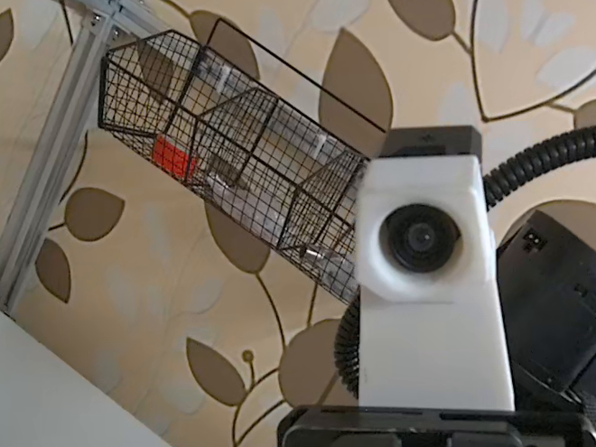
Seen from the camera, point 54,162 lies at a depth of 0.888m.
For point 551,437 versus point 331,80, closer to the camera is point 551,437.
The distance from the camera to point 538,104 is 0.671m.
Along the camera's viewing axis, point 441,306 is 0.171m out.
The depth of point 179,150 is 0.696m.
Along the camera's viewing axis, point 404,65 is 0.730m out.
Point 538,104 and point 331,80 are 0.247m apart.
